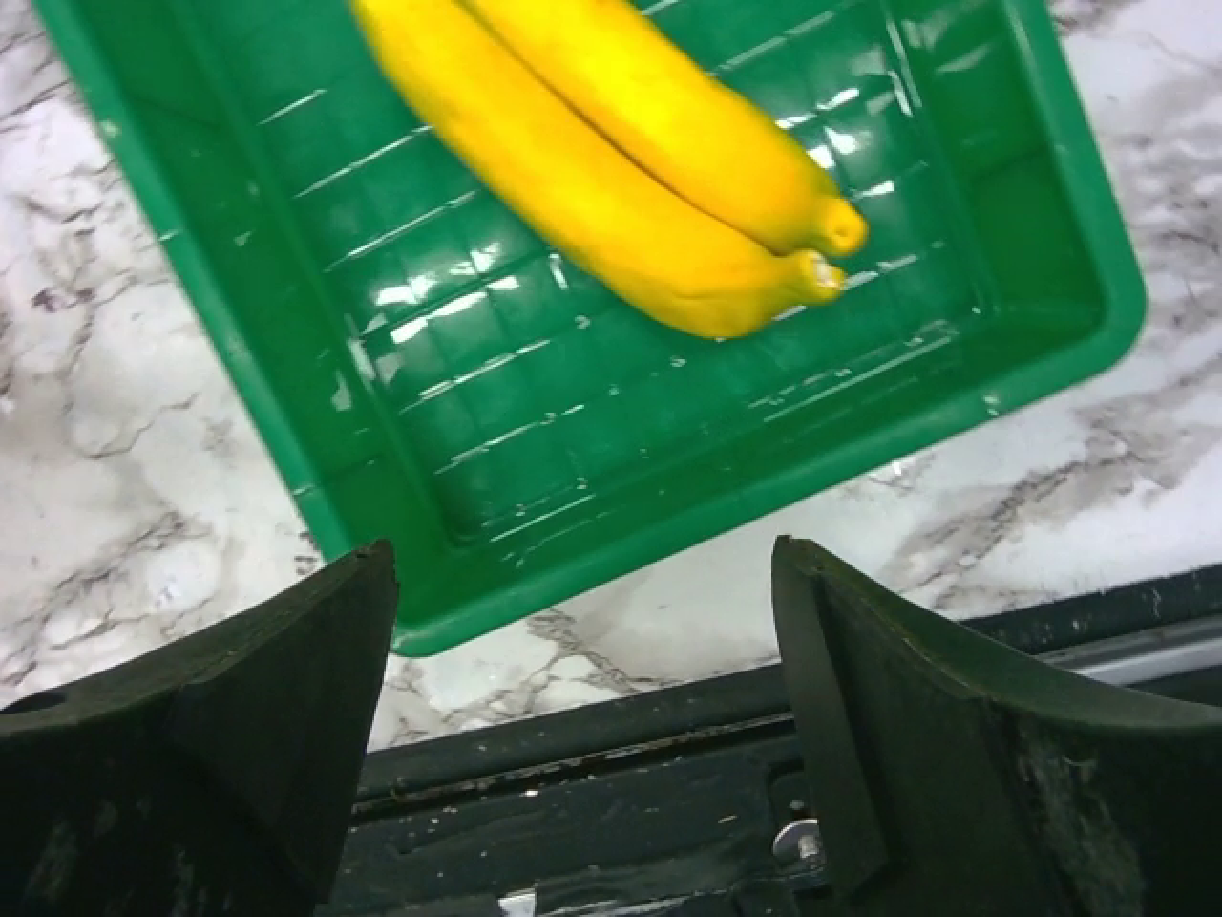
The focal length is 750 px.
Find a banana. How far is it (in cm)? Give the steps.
Pixel: (690, 128)
Edges: (634, 157), (703, 73)
Size in pixels = sqrt((703 - 634)^2 + (157 - 73)^2) = 109 px
True size: about 3.2 cm
Distance = focal length * true size / size in pixels = 750 * 3.2 / 109 = 22.0 cm
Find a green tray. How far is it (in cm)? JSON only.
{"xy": [455, 400], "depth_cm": 27.7}
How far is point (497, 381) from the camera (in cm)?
27.5
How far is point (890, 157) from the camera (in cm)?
25.2
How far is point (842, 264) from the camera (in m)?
0.260
